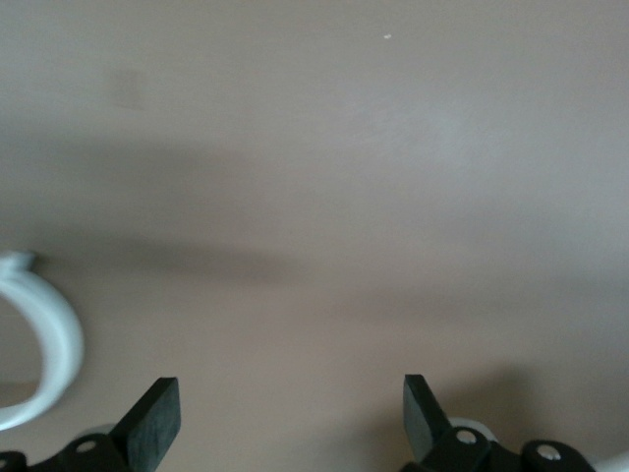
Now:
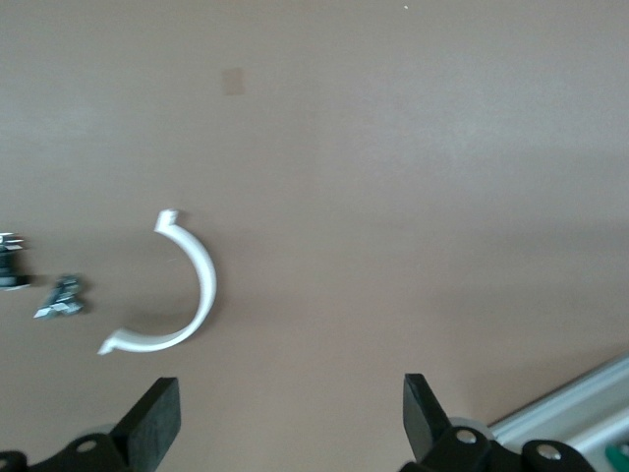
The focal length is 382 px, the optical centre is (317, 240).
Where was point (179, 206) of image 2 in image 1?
[32, 248]
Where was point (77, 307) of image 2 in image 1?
out of view
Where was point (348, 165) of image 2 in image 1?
[274, 231]
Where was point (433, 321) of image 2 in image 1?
[349, 421]
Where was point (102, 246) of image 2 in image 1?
out of view
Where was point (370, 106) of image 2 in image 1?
[314, 162]
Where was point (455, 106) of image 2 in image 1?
[422, 181]
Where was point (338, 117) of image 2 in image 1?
[270, 168]
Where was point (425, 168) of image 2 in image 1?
[370, 249]
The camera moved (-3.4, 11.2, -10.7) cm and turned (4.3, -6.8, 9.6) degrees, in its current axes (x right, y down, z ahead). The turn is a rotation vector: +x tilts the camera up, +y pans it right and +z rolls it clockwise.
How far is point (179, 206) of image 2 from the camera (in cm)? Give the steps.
Same point in image 1: (32, 248)
Lens distortion: small
Corrected for the turn = (32, 248) rotated by (-4.3, 6.8, -9.6) degrees = (102, 316)
Disparity in y = 316 - 206 = 110 px
Pixels from centre = 316 - 240 = 76 px
Depth = (focal length * move down - pixels from centre * move ahead) / disparity = (382 * 11.2 - 76 * (-10.7)) / 110 = (4278.4 - (-813.2)) / 110 = 5091.6 / 110 = 46.3 cm
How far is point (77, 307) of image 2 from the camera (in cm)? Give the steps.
Same point in image 1: out of view, so can't triangulate
Depth by eye: about 46.4 cm
